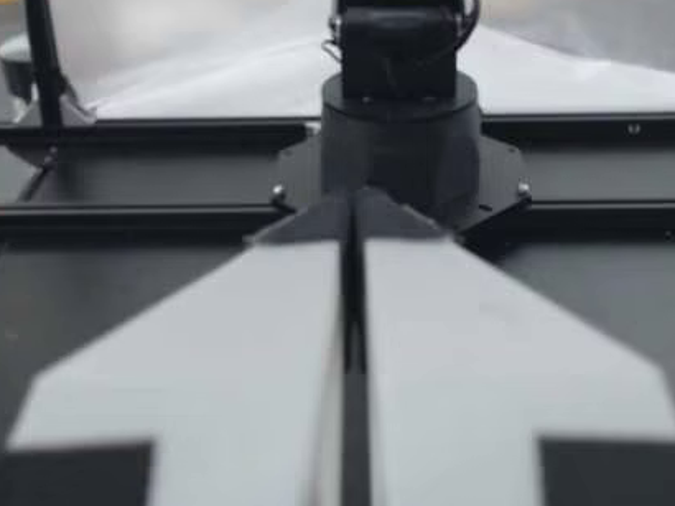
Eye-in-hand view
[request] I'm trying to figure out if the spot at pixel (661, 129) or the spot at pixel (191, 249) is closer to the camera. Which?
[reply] The spot at pixel (191, 249)
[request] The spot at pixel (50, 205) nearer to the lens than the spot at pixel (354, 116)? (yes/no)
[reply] No
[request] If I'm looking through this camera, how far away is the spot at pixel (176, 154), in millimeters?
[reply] ~954 mm
